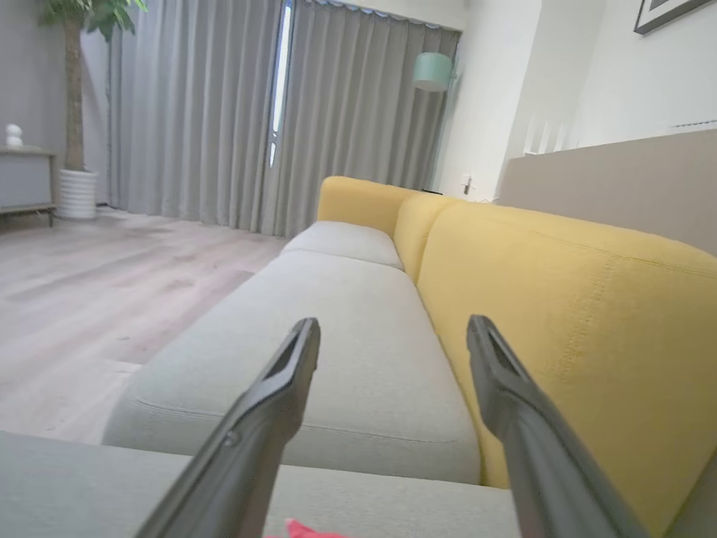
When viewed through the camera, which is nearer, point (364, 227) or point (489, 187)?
point (489, 187)

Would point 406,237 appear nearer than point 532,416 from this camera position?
No

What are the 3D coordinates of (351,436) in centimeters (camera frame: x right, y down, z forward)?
(-1.0, 23.6, 50.4)

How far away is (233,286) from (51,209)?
1.572m

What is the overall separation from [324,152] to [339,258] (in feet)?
7.580

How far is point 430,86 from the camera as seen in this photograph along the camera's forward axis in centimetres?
292.1

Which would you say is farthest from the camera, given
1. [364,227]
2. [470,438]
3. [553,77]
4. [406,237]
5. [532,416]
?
[364,227]

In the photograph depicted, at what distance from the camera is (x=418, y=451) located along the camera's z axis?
1.654 ft

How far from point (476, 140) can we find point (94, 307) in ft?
6.752

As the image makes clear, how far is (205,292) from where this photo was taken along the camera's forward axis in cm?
186.4

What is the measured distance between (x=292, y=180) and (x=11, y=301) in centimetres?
242.1

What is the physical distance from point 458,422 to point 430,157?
325.0 cm

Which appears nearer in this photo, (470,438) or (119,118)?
(470,438)

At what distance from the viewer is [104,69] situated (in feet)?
11.056

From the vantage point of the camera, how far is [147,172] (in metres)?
3.559

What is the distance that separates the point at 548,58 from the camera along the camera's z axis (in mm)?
1544

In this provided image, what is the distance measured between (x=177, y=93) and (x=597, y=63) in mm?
3274

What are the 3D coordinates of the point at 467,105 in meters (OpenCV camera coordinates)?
(0.745, -1.106, 2.521)

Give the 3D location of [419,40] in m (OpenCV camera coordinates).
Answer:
(0.536, -1.984, 3.297)

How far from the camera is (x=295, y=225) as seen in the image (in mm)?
3636

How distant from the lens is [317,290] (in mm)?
990

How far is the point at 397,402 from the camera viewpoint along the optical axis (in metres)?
0.560

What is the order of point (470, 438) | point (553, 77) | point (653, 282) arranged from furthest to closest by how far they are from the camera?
point (553, 77), point (470, 438), point (653, 282)
